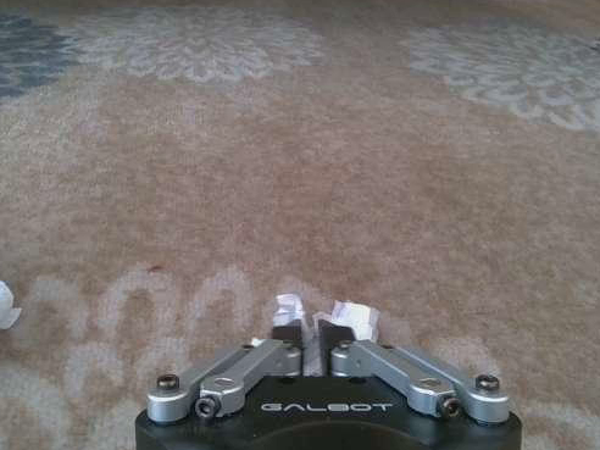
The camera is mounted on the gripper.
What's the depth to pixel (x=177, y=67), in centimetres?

52.0

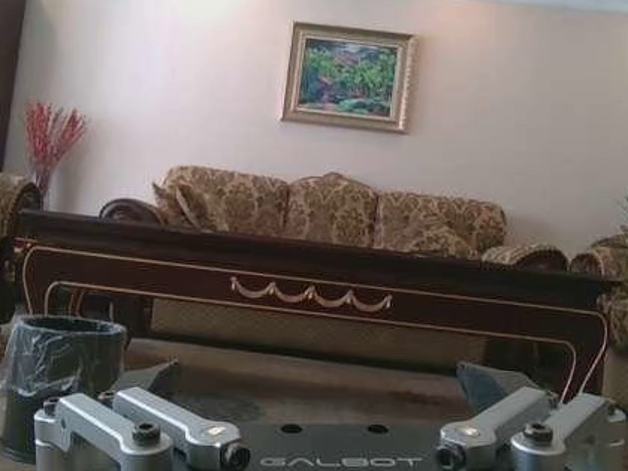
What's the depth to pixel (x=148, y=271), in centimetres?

165.4

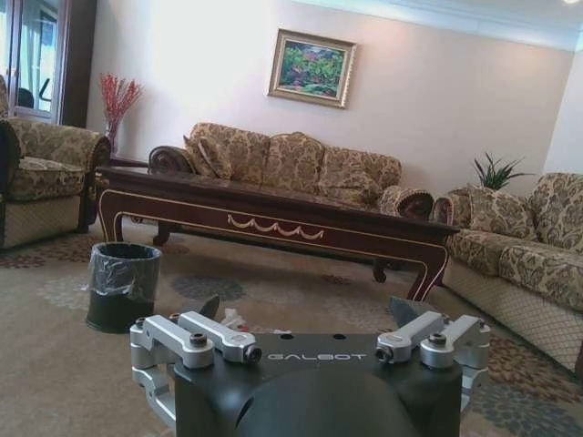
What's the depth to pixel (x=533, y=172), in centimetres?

369.9

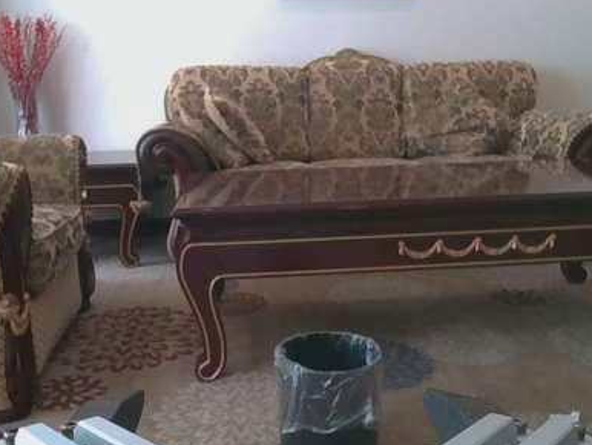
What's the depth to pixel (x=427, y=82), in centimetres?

343.7

